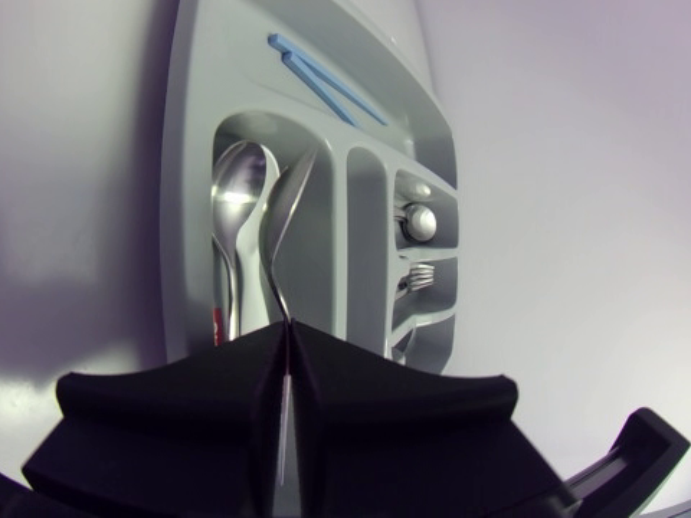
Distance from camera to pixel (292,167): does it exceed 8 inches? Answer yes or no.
no
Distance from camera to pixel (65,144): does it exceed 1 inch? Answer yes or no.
yes
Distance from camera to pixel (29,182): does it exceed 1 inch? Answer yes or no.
yes
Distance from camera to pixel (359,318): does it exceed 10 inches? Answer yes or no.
no
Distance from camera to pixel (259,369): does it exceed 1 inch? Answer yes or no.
yes
